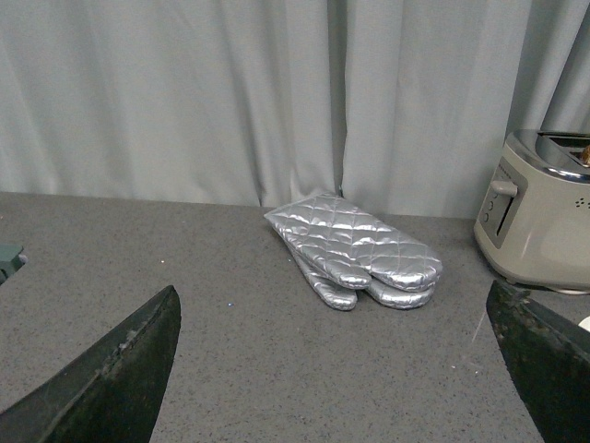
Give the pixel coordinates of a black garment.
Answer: Not found.
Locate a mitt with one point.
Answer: [356, 248]
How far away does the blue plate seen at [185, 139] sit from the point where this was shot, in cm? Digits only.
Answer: No blue plate in view.
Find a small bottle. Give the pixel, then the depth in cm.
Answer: Not in the image.
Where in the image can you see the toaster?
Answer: [538, 213]
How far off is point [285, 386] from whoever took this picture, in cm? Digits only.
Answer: 39.2
